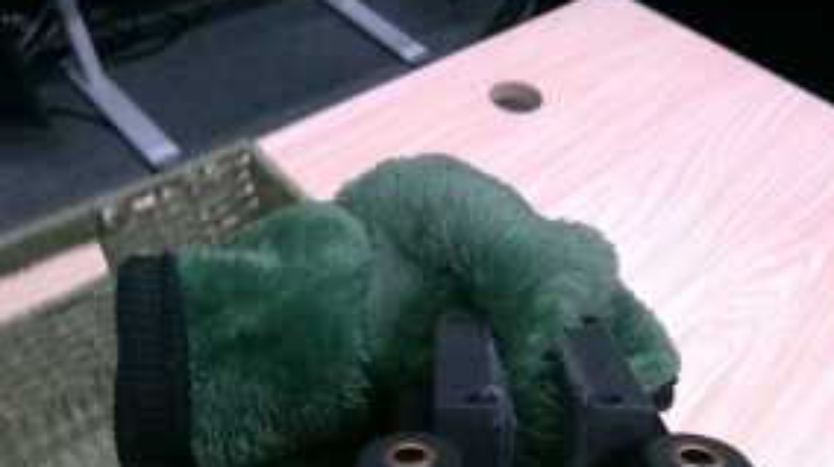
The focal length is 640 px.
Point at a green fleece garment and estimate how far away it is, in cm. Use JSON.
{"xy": [424, 283], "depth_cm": 11.6}
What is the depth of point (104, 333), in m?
0.351
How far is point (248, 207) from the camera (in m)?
0.357
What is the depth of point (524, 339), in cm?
9.7
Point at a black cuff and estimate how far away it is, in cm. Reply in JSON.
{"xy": [148, 389], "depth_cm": 9.9}
